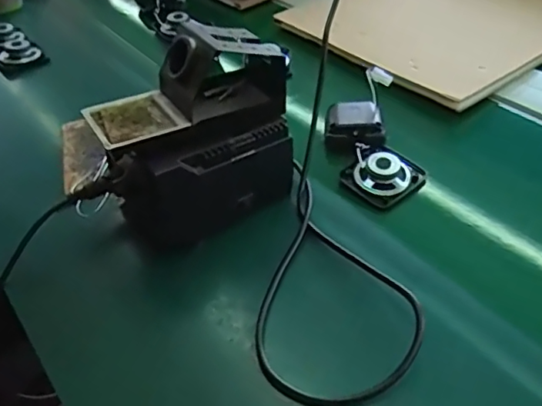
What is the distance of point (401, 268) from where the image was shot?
17.55 inches

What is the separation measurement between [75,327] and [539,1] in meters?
0.835

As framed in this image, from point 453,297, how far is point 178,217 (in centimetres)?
23.8

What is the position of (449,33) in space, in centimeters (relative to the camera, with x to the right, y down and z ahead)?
(26.1, -24.8, 77.1)

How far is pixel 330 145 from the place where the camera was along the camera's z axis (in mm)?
583

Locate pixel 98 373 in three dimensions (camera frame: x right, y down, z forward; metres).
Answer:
(-0.136, 0.135, 0.416)

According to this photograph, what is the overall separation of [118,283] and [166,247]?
0.054 m

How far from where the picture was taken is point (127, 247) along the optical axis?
0.489m

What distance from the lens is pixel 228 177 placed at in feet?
1.496

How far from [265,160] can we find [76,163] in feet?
0.749

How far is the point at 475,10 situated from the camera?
32.91 inches

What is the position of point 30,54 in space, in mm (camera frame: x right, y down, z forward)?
(-345, -212, 755)

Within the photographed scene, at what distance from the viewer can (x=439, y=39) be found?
2.459 ft

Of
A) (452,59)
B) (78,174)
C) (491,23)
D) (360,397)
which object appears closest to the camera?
(360,397)

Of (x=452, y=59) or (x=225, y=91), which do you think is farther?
(x=452, y=59)

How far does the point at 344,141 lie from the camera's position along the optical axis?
1.870 ft

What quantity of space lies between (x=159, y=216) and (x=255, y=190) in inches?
3.52

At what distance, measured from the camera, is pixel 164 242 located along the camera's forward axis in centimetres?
47.2

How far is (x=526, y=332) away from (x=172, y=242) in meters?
0.297

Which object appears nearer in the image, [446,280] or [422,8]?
[446,280]

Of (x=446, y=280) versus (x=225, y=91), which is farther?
(x=225, y=91)

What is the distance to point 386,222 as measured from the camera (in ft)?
1.608

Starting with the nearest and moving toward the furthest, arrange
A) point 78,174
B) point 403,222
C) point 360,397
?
point 360,397 → point 403,222 → point 78,174
